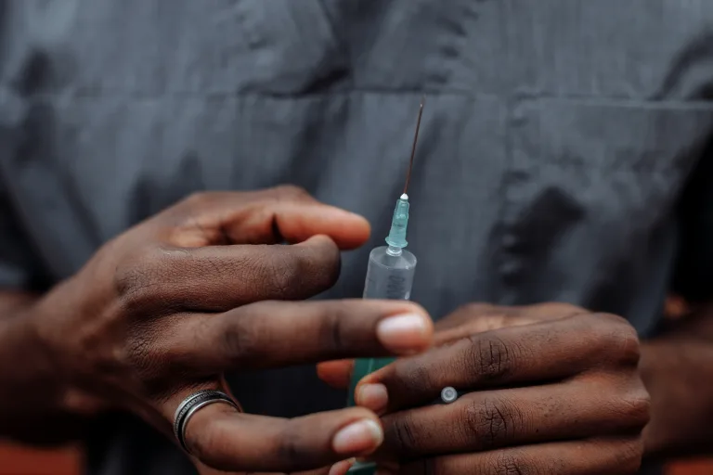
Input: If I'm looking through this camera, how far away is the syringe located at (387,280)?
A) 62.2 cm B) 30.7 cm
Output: B) 30.7 cm
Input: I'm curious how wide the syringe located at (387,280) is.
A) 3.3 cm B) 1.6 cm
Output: B) 1.6 cm
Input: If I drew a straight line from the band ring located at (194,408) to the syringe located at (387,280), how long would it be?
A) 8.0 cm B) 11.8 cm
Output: A) 8.0 cm
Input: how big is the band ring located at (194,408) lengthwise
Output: 2.0 cm.
